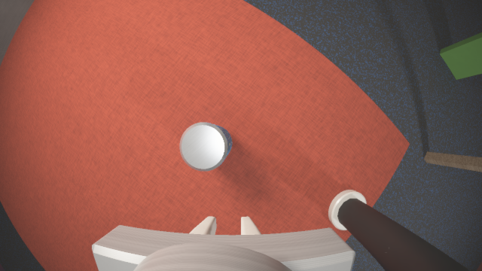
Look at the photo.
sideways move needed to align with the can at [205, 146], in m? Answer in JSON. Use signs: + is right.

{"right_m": -0.037}

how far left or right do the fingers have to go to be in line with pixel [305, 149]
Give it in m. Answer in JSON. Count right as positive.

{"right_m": 0.136}

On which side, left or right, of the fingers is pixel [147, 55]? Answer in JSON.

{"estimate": "left"}

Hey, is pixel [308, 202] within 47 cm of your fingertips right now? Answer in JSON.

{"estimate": true}

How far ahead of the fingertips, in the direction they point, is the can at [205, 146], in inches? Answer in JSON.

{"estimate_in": 4.7}

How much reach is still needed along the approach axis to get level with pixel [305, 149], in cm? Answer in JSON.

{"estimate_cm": 23.9}

